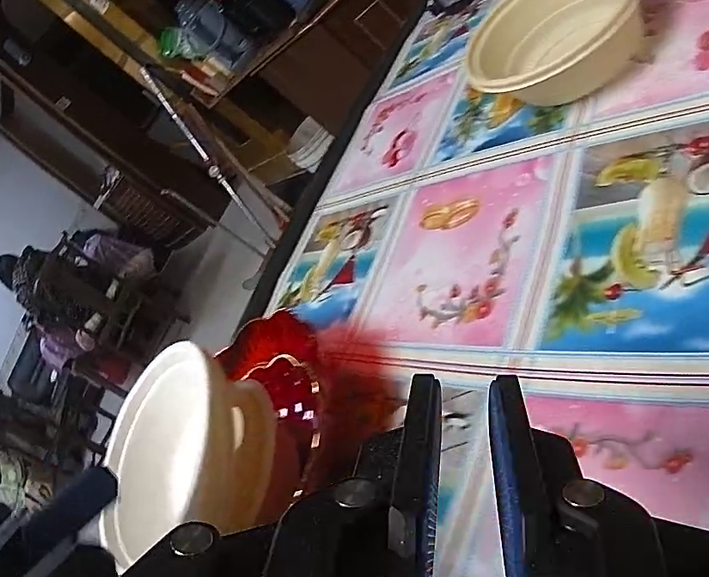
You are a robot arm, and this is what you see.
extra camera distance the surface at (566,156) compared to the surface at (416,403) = 17.9 cm
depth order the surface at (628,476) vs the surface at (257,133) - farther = The surface at (257,133)
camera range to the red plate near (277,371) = 37.1 cm
